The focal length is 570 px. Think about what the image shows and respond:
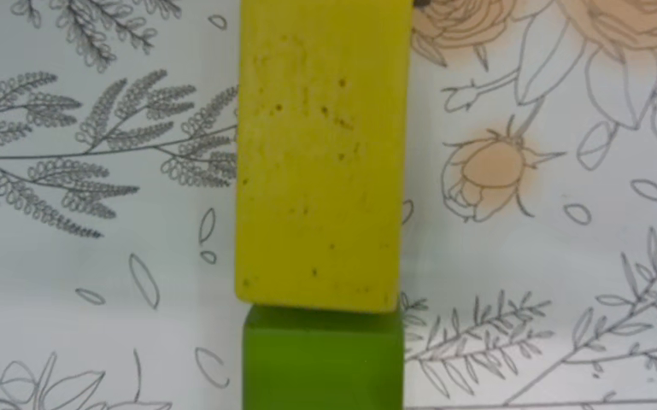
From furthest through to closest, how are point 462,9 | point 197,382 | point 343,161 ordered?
point 197,382, point 462,9, point 343,161

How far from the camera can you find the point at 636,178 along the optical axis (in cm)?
12.5

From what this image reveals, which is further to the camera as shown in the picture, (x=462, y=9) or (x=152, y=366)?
(x=152, y=366)

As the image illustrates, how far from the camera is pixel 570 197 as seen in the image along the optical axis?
0.127 meters

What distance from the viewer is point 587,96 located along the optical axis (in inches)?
4.82

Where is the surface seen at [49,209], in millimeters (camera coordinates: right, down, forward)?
(-65, 0, 137)

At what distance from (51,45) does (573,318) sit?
0.431 feet

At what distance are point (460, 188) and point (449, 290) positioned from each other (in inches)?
0.87

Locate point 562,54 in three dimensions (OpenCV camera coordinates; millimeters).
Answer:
(51, -31, 121)

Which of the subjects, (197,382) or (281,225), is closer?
(281,225)

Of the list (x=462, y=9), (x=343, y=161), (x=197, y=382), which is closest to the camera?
(x=343, y=161)

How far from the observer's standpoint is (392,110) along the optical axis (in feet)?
0.320

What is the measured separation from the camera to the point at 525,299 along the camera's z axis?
13.3 cm

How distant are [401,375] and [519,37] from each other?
0.228 feet

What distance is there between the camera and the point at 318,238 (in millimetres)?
103

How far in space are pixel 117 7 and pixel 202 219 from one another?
4.9 centimetres

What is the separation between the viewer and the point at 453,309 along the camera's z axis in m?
0.134

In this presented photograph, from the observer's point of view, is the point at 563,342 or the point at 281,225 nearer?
the point at 281,225

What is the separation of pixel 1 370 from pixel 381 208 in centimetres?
10.6

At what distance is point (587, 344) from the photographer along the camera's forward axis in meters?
0.134

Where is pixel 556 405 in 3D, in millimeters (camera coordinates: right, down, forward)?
(52, 42, 137)

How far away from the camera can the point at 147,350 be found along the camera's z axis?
0.142m
